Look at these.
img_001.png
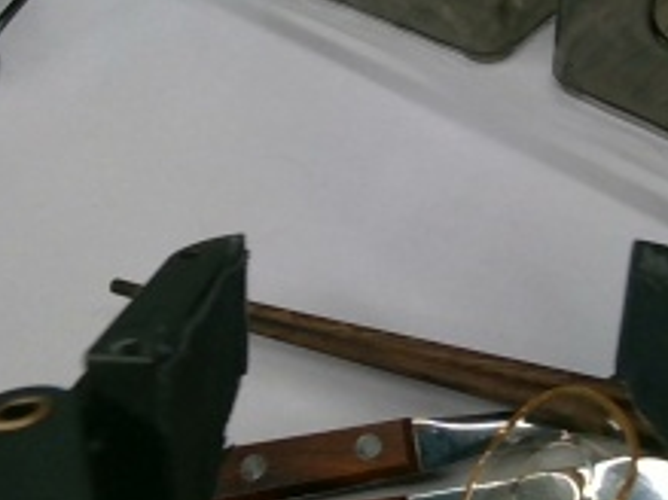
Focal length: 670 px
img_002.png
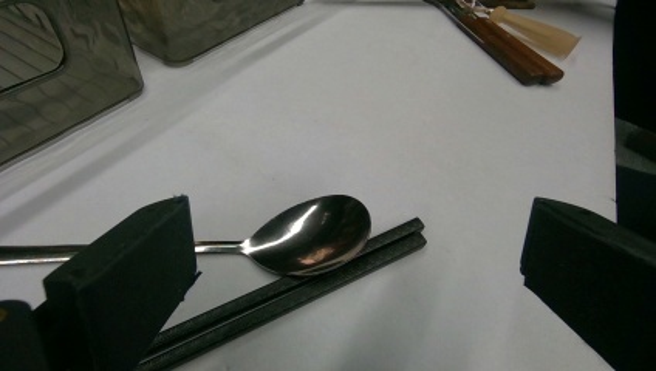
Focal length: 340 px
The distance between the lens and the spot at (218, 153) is 7 inches.
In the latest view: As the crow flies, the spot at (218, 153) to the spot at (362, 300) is 4 inches.
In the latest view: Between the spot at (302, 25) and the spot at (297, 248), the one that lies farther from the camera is the spot at (302, 25).
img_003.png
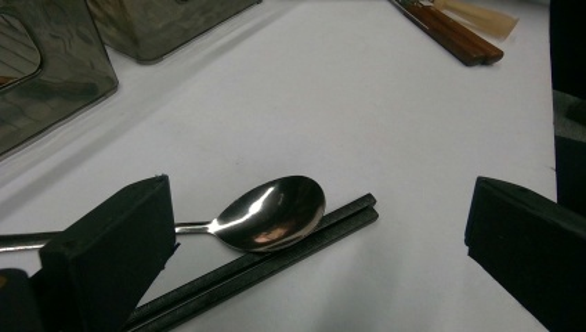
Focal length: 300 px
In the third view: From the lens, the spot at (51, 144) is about 6 inches away.
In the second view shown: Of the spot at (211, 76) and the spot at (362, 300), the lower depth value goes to the spot at (362, 300).
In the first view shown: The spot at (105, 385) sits 3 inches from the camera.
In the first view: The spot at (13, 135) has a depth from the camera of 11 inches.
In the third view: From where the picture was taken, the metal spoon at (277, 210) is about 5 inches away.
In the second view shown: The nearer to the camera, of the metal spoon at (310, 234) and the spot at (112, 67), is the metal spoon at (310, 234).
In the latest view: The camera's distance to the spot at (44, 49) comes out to 6 inches.
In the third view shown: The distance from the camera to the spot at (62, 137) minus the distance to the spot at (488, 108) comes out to -2 inches.
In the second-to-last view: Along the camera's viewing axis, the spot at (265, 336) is 5 inches out.
